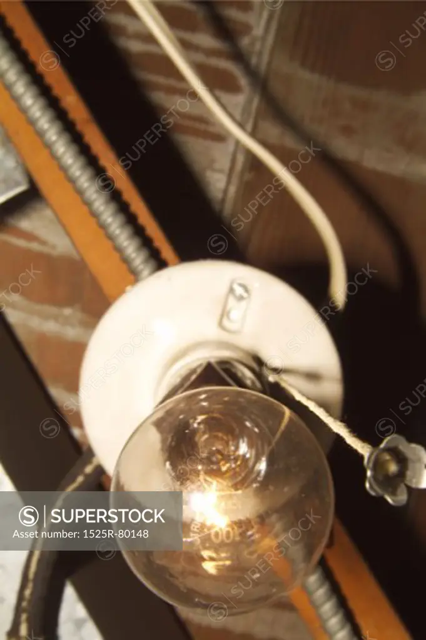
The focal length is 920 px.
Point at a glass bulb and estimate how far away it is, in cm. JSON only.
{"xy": [231, 497], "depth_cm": 27.2}
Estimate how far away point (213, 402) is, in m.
0.273
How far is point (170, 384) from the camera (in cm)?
29.1
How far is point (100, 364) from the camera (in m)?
0.302
